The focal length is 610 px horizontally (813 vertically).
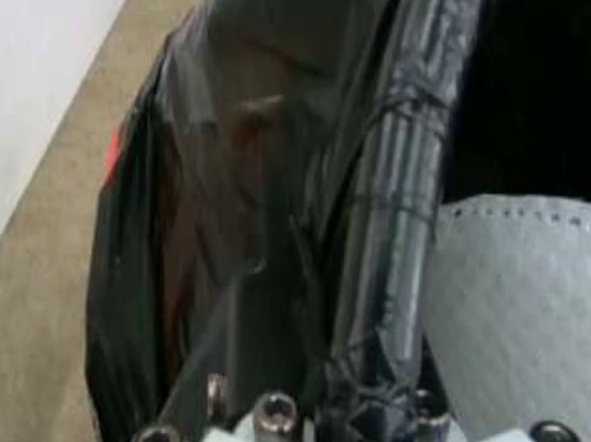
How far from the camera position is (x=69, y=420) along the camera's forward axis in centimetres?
54.5

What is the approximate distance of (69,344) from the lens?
58.1 centimetres

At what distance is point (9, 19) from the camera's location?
1.703 ft

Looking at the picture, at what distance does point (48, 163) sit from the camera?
680mm

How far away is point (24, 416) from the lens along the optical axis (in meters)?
0.54

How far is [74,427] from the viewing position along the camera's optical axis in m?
0.54

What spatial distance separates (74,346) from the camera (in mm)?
580

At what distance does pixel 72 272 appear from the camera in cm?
62.2

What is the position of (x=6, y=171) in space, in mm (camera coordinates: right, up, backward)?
(-278, 36, -572)

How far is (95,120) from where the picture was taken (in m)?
0.74
